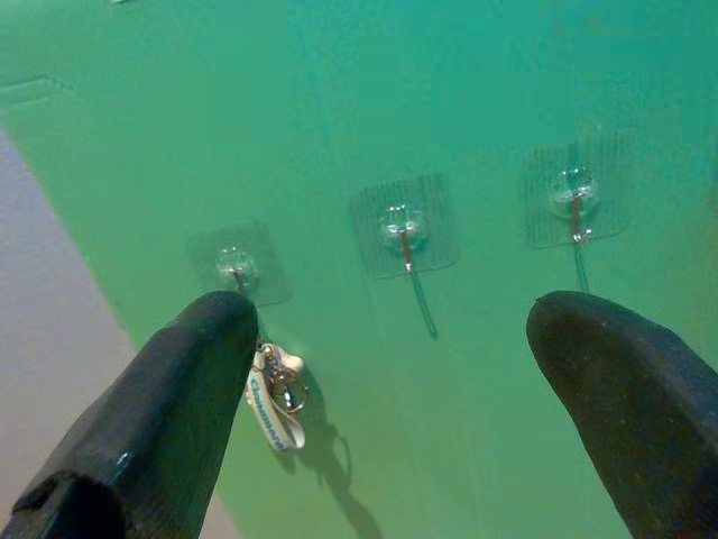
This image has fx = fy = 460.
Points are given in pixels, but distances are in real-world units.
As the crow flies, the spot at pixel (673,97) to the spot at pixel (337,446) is eleven inches.
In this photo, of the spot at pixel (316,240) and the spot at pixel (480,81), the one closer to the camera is the spot at pixel (480,81).
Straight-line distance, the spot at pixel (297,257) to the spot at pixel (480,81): five inches.
